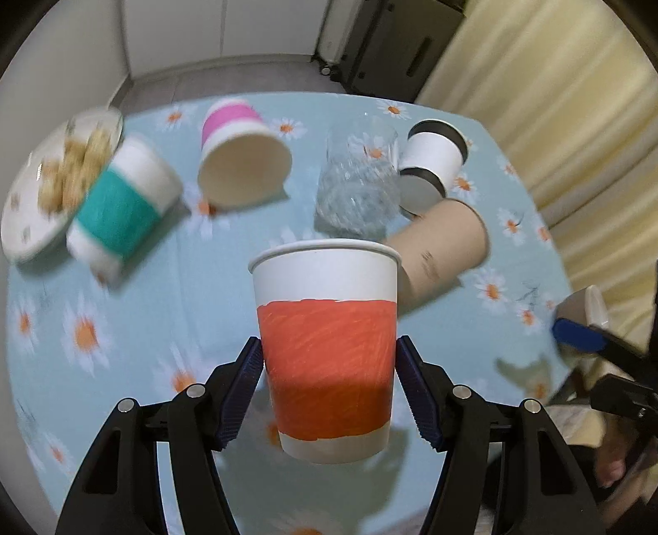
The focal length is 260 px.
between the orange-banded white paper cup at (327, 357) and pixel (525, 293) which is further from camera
pixel (525, 293)

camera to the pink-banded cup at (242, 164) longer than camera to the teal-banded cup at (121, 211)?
Yes.

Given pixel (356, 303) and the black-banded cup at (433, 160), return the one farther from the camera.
black-banded cup at (433, 160)

